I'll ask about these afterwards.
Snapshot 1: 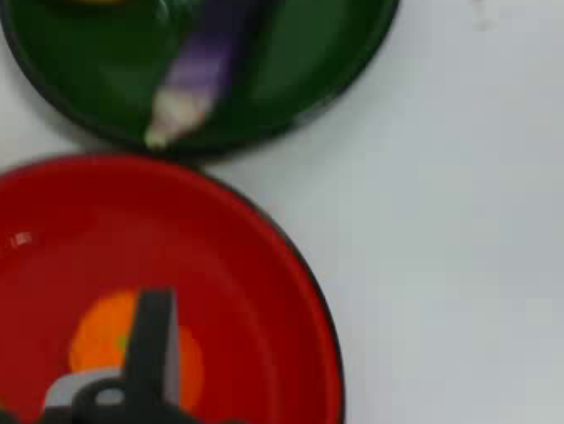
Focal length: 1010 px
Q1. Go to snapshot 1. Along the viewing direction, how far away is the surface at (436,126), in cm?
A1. 52.3 cm from the camera.

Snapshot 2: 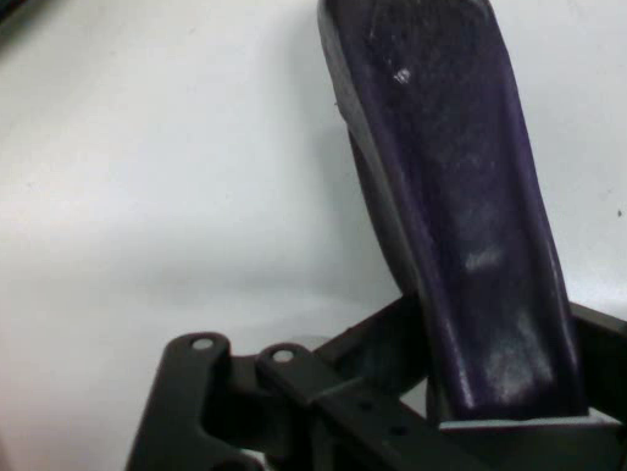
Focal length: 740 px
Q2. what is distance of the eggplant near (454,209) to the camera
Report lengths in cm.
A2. Somewhere near 16.1 cm.

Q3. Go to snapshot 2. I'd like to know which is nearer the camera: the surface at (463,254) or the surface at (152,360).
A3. The surface at (463,254), it seems.

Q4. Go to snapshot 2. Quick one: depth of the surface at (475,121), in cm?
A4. About 16.2 cm from the camera.

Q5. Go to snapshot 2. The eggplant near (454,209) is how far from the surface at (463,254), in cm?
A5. My estimate is 1.0 cm.

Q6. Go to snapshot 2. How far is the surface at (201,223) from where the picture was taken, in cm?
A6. 19.9 cm from the camera.

